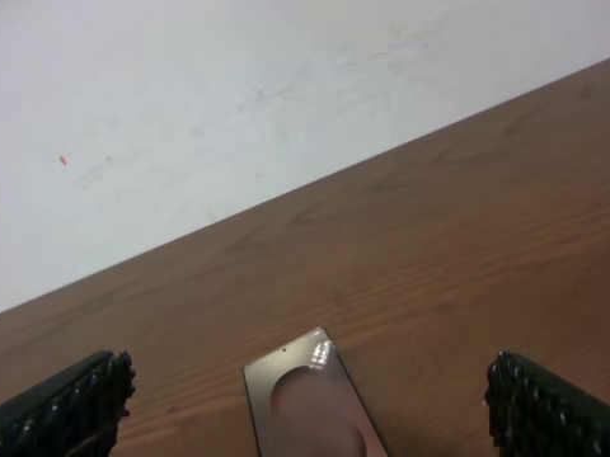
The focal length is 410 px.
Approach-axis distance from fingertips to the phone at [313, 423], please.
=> 12.3 cm
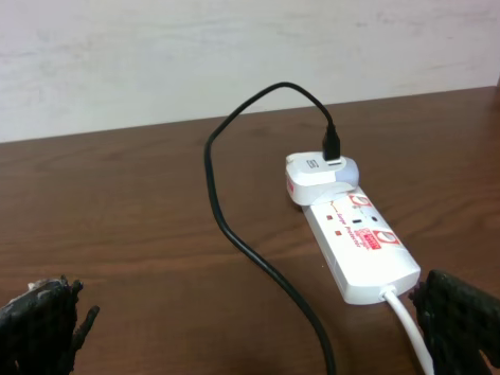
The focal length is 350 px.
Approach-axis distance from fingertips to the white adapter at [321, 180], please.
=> 22.7 cm
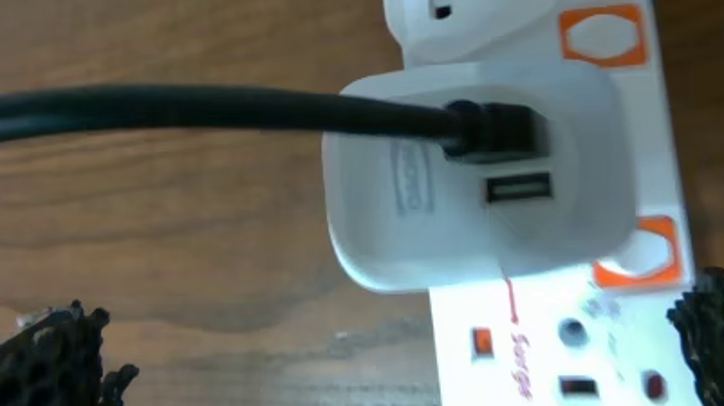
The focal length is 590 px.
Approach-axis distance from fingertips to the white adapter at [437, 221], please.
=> 3.1 cm
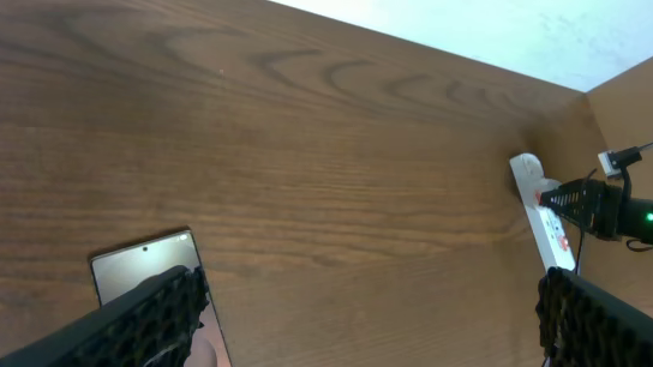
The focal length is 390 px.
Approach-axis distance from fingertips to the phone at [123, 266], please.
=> 16.6 cm
